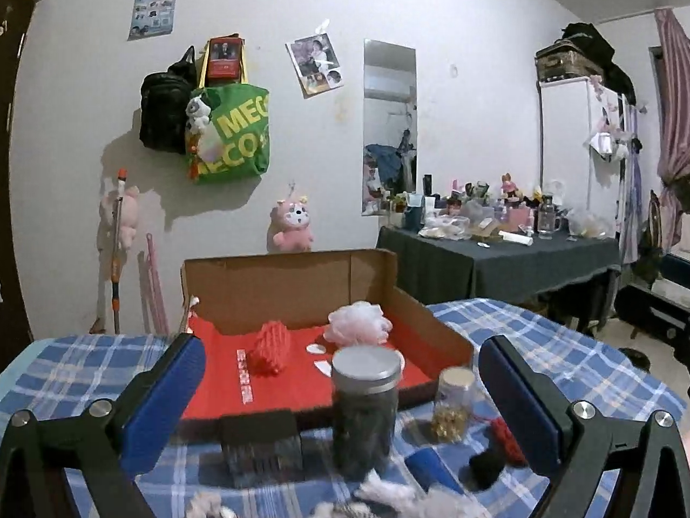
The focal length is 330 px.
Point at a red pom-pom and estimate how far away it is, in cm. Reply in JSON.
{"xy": [266, 359], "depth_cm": 40.9}
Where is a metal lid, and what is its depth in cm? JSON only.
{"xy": [359, 369], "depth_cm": 24.5}
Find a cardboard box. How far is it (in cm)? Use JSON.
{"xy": [242, 293], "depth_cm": 52.6}
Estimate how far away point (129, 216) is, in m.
1.12
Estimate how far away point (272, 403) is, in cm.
35.9
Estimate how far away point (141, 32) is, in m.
1.05
